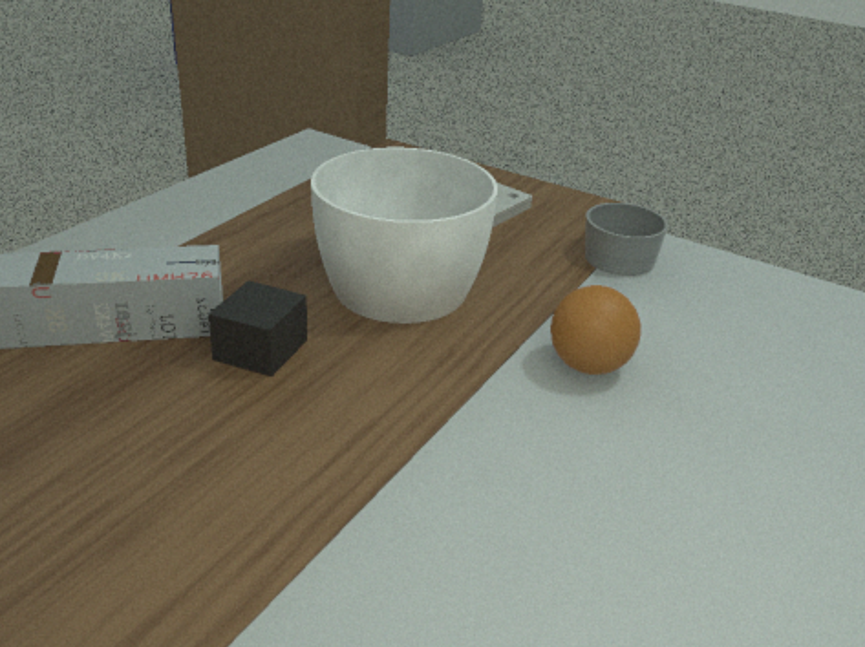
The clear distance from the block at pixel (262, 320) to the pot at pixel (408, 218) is 0.036 m.
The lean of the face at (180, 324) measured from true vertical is 0°.
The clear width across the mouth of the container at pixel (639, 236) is 0.058 m.
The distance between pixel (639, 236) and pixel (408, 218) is 0.173 m.
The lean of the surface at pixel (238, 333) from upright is 1°.
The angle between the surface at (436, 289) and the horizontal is 76°.
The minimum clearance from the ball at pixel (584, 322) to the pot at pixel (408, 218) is 0.066 m.
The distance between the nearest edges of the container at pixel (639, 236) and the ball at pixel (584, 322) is 0.098 m.
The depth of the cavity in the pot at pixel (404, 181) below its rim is 0.079 m.
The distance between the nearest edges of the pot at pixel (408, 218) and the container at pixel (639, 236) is 0.092 m.
